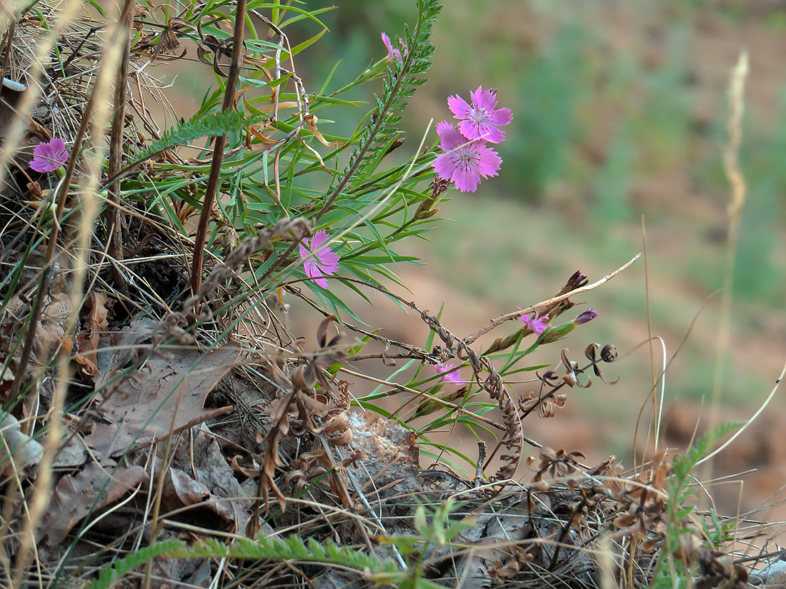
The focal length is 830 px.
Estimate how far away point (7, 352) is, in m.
0.30
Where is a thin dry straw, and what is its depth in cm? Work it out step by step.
Pixel: (733, 233)
Endpoints: (708, 475), (743, 51)
Apparent span = sqrt((743 - 708)**2 + (475 - 51)**2) = 425 px
Real span ~ 18.0 cm
Distance = focal length * real span / apparent span = 830 * 18.0 / 425 = 35.2 cm
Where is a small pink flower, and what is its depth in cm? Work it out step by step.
Pixel: (464, 158)
Endpoints: (437, 132), (487, 177)
Apparent span = sqrt((487 - 437)**2 + (177 - 132)**2) = 67 px
Real span ~ 2.9 cm
Distance = focal length * real span / apparent span = 830 * 2.9 / 67 = 35.9 cm
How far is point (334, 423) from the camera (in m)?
0.30
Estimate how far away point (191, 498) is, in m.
0.28
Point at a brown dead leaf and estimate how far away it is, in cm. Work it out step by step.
Pixel: (160, 399)
Endpoints: (88, 445), (239, 350)
Apparent span = sqrt((239 - 88)**2 + (445 - 350)**2) = 178 px
Real span ~ 6.4 cm
Distance = focal length * real span / apparent span = 830 * 6.4 / 178 = 29.8 cm
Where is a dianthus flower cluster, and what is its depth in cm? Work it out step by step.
Pixel: (471, 140)
Endpoints: (457, 188), (486, 89)
Apparent span = sqrt((486 - 457)**2 + (188 - 89)**2) = 103 px
Real span ~ 4.4 cm
Distance = focal length * real span / apparent span = 830 * 4.4 / 103 = 35.5 cm
